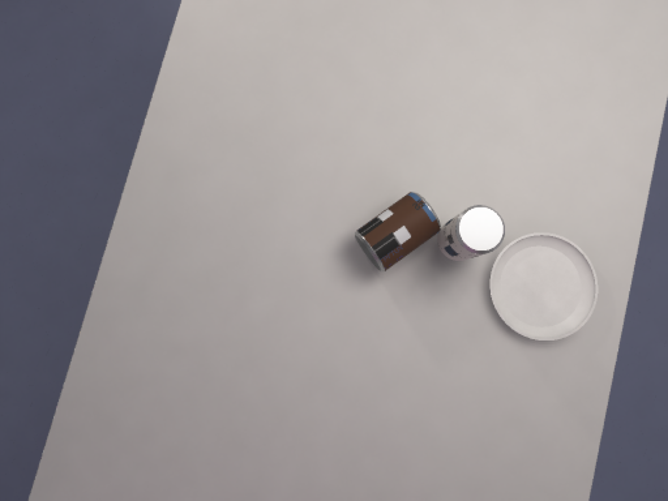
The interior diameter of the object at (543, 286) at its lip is 157 millimeters.
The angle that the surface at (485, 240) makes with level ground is 0 degrees.
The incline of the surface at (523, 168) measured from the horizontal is 0 degrees.
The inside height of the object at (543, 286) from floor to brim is 12 millimeters.
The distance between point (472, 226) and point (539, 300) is 203 millimeters.
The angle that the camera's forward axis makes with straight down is 6 degrees.
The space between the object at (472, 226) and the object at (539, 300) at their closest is 29 millimeters.
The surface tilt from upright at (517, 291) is 90 degrees.
